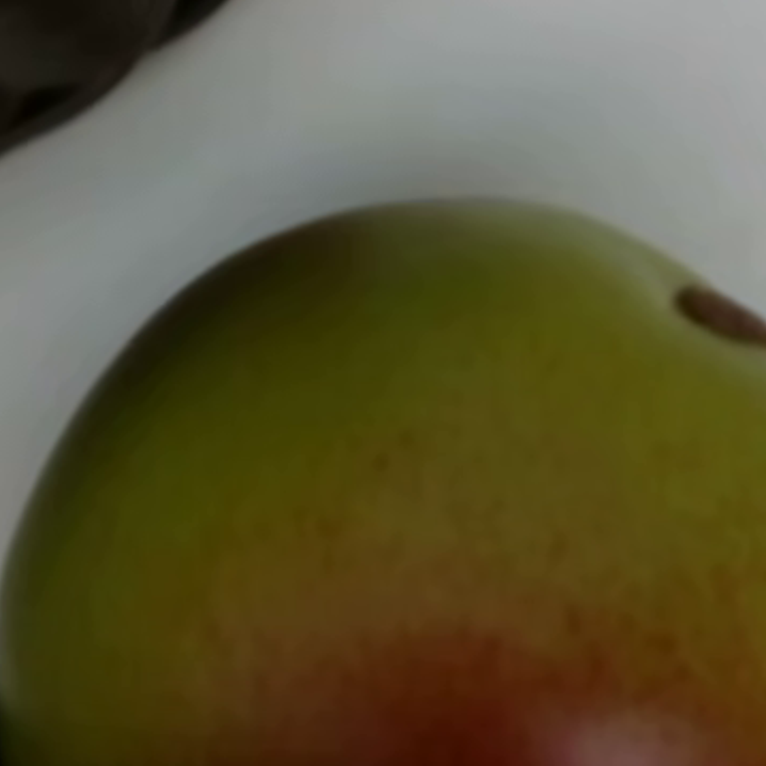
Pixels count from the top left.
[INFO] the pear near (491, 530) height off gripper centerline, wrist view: 3.5 centimeters up
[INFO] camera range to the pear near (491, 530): 7.5 centimeters
